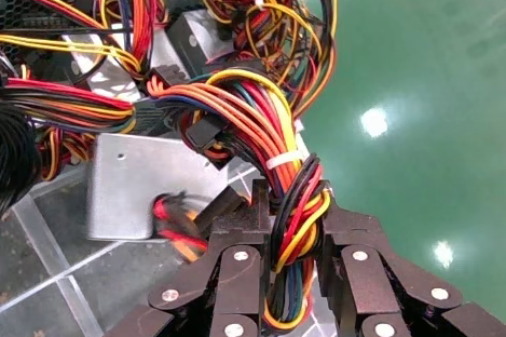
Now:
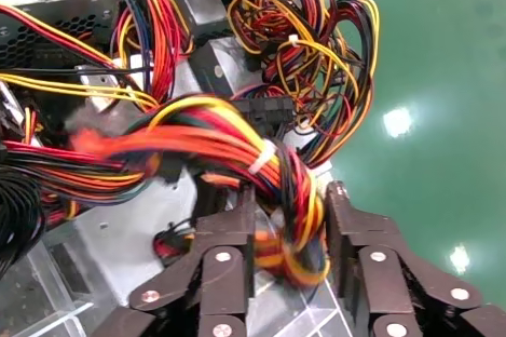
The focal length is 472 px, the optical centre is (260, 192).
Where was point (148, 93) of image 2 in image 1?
[129, 52]
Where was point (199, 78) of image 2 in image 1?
[175, 46]
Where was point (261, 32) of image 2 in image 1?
[230, 4]
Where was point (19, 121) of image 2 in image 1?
[13, 70]
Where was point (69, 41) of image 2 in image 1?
[56, 3]
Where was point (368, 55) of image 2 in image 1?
[328, 16]
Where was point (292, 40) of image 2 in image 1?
[259, 4]
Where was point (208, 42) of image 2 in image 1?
[182, 14]
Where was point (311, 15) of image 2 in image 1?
out of view
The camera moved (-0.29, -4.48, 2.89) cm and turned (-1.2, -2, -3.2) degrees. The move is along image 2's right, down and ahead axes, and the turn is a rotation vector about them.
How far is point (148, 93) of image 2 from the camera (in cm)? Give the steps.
Match in image 1: (129, 52)
Lens distortion: small
Without the rotation = (129, 52) rotated by (1.2, 2, 3.2) degrees = (154, 36)
Parallax in y = 36 - 93 = -57 px
Pixels from centre = 36 - 192 = -156 px
Depth = (focal length · move down - pixels from centre · move ahead) / parallax = (472 · (-4.48) - (-156) · 2.89) / (-57) = (-2114.56 - (-450.84)) / (-57) = -1663.72 / (-57) = 29.2 cm
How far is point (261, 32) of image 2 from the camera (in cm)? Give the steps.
Match in image 1: (230, 4)
Lens distortion: small
Without the rotation = (230, 4) rotated by (1.2, 2, 3.2) degrees = (257, -8)
Parallax in y = -8 - 32 = -40 px
Pixels from centre = -8 - 192 = -200 px
Depth = (focal length · move down - pixels from centre · move ahead) / parallax = (472 · (-4.48) - (-200) · 2.89) / (-40) = (-2114.56 - (-578)) / (-40) = -1536.56 / (-40) = 38.4 cm
